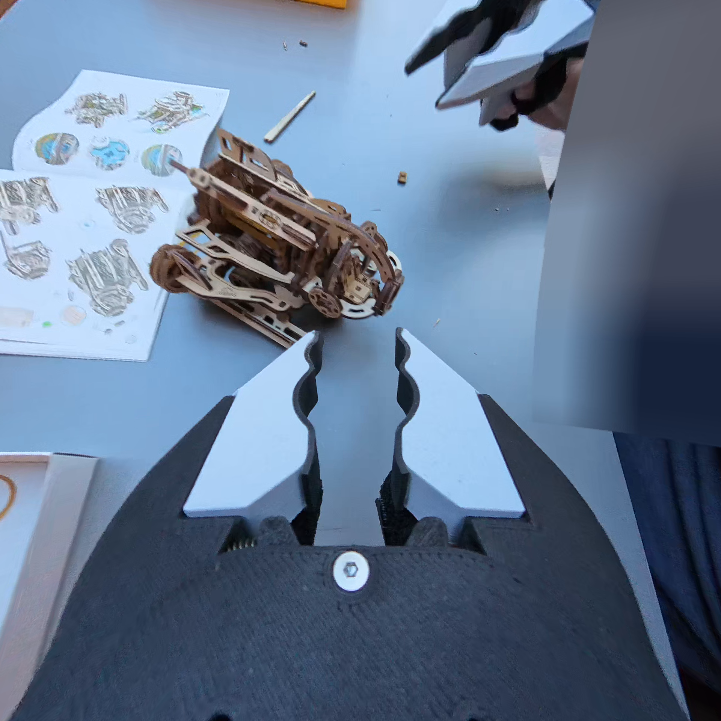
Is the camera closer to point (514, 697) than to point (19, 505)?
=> Yes.
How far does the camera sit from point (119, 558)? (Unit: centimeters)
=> 5.6 centimetres.
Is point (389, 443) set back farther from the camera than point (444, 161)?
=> No.
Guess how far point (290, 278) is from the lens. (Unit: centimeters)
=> 17.2 centimetres.
